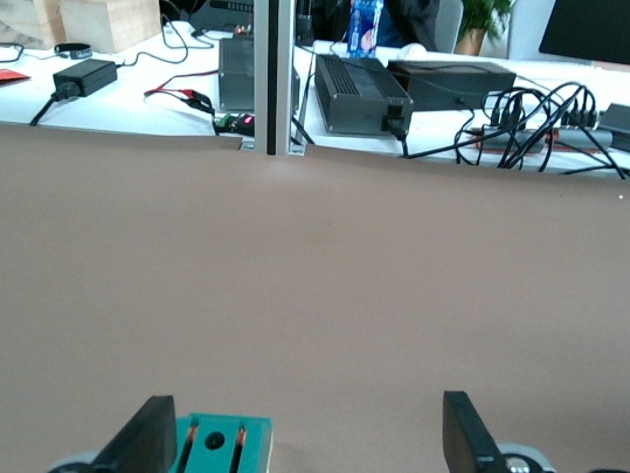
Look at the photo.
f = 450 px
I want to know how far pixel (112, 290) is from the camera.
34.5 cm
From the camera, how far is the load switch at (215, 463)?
19.3 cm
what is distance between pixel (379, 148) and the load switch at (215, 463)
48.1 cm
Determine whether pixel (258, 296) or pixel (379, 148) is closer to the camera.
pixel (258, 296)
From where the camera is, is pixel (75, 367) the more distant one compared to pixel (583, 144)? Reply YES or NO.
NO
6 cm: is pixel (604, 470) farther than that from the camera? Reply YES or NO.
YES
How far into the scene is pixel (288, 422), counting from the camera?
26.4 cm
